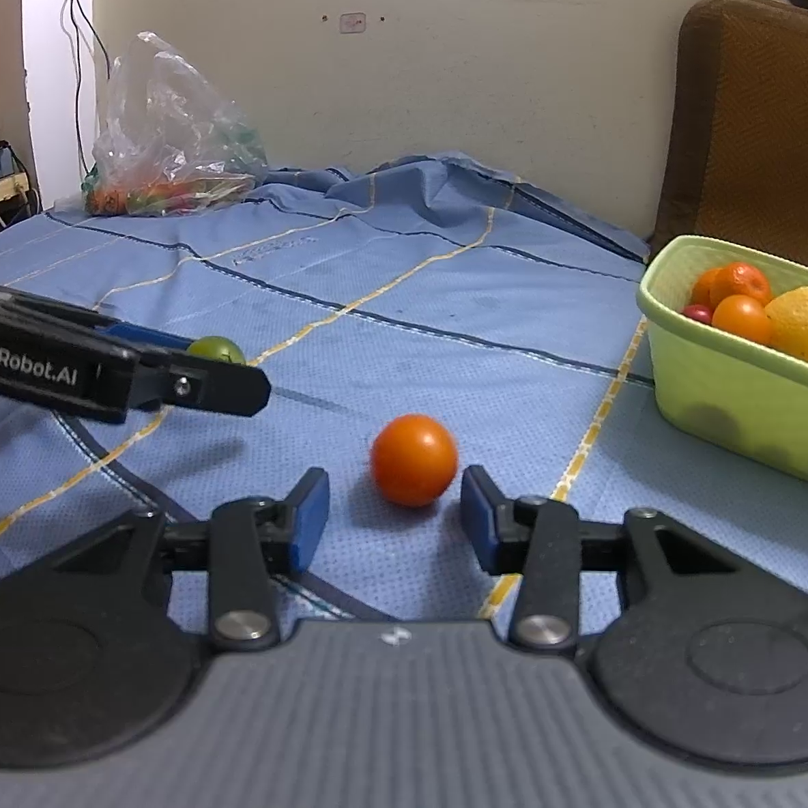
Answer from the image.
width of the orange fruit near (x=413, y=455) in scene - 3 centimetres
real distance the basket near (x=766, y=405) to the orange fruit near (x=413, y=455) - 14 centimetres
